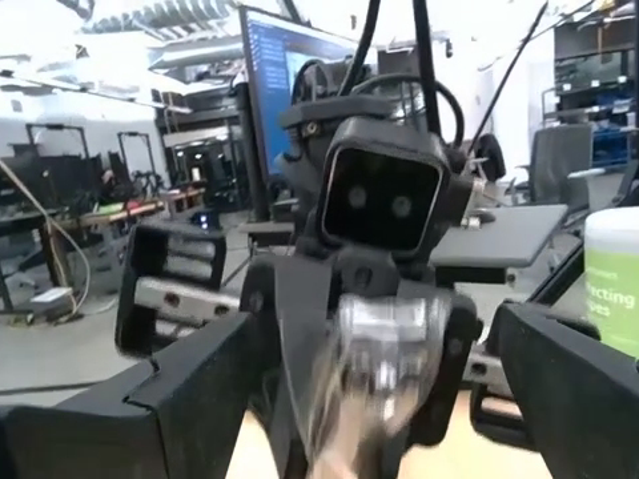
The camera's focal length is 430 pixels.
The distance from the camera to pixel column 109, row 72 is 539 cm.
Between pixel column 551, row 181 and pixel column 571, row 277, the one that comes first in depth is pixel column 571, row 277.
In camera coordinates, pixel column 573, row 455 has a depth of 8 cm.
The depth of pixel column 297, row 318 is 13 cm.
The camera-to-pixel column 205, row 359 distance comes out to 8 cm.
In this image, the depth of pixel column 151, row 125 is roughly 563 cm.
